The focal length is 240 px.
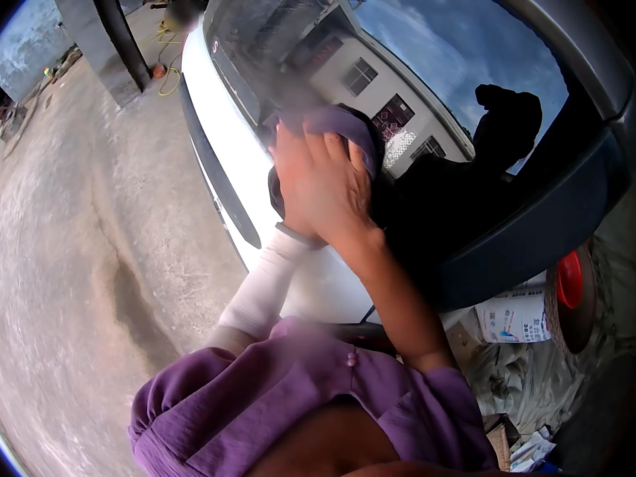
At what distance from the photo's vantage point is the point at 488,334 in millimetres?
1341

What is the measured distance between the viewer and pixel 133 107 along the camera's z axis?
1.490 meters

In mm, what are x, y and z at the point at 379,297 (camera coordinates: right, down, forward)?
(76, 73, 290)

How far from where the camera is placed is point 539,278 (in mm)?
1150

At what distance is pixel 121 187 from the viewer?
1380 mm

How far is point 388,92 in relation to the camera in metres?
0.714

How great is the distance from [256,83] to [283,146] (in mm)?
508

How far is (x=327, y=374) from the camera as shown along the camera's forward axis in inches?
9.10

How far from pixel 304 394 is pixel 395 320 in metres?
0.163

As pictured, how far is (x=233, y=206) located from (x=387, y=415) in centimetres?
44.9

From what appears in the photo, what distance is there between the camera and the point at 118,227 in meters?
1.372

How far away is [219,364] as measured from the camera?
7.25 inches

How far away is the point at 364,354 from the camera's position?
0.285 meters

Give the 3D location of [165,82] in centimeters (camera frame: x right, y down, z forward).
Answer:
(-136.9, -142.3, 154.3)

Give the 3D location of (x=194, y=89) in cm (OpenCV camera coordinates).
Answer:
(-31.9, -39.1, 48.5)
